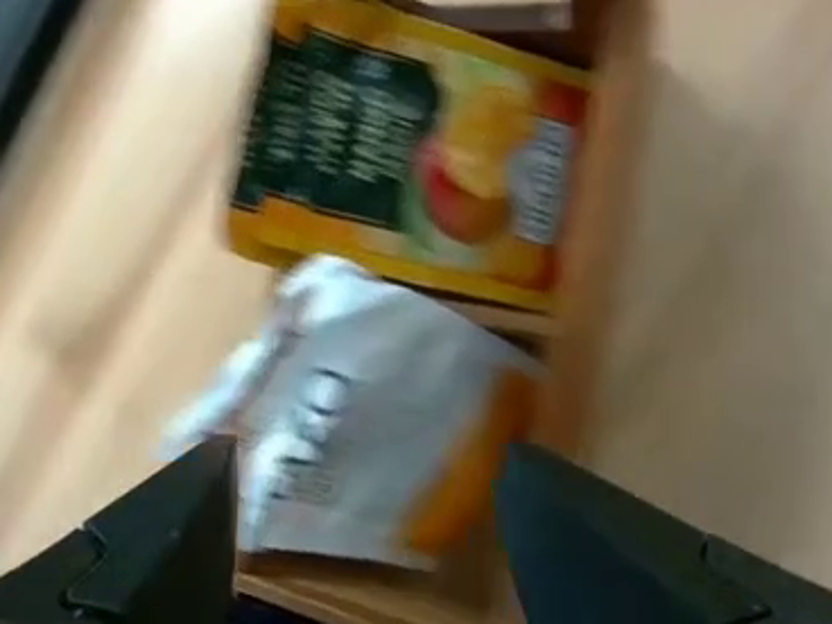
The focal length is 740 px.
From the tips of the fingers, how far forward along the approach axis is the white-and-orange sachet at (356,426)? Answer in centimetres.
Approx. 6.1 cm
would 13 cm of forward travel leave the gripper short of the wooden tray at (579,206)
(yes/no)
No
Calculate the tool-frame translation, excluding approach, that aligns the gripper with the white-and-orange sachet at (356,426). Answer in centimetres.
Left: 0.1 cm, down: 2.1 cm
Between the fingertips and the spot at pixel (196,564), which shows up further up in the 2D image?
The fingertips
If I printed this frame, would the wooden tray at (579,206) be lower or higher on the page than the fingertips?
Higher
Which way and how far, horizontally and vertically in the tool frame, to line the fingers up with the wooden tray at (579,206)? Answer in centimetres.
Right: 4.8 cm, up: 3.0 cm
